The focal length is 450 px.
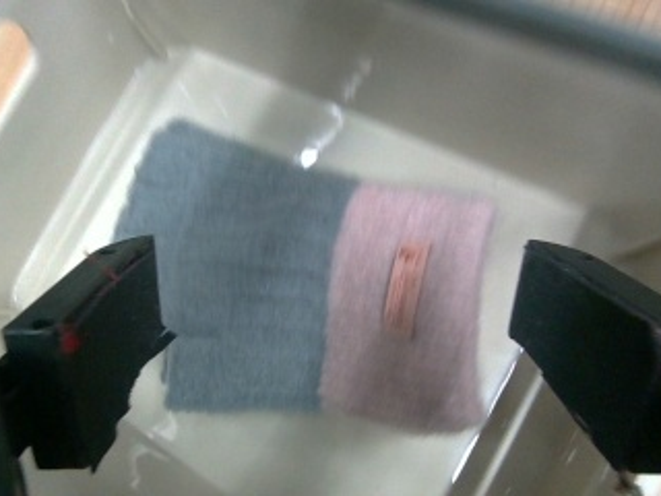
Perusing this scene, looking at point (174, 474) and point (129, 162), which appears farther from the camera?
point (129, 162)

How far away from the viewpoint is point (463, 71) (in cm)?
14.8

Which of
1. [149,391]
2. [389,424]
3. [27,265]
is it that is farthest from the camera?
[27,265]

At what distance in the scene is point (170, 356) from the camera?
0.173 metres

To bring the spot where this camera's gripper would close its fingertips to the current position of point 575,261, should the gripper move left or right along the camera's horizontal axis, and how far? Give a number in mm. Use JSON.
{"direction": "right", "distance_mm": 45}

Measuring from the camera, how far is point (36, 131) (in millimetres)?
192

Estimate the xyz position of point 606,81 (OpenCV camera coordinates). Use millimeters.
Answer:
(74, -45, 126)

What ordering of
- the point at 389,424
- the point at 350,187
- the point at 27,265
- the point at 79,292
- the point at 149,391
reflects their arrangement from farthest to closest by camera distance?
the point at 27,265, the point at 149,391, the point at 350,187, the point at 389,424, the point at 79,292

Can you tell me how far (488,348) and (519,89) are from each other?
0.311 ft

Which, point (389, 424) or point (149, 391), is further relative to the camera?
point (149, 391)

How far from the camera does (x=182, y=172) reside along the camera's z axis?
187mm

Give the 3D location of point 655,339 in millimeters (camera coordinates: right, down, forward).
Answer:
(45, 13, 66)

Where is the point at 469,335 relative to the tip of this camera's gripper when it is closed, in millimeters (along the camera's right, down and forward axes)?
(41, 19, 23)

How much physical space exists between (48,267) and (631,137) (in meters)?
0.248

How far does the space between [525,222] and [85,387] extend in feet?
0.561

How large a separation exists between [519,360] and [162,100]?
20.4 centimetres

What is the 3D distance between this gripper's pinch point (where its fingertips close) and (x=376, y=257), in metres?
0.042

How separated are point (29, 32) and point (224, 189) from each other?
0.101 m

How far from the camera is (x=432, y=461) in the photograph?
0.173m

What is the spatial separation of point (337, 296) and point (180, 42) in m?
0.159

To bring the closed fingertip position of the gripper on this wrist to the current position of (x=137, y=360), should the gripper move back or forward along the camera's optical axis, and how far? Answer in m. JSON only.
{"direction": "back", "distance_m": 0.029}

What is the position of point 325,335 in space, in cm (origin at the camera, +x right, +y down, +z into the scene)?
(-0.2, 3.1, 15.9)

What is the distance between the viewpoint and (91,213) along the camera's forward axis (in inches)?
8.55

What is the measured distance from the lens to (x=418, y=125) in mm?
193

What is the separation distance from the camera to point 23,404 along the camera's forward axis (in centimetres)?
6.3

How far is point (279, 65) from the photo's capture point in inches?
8.04
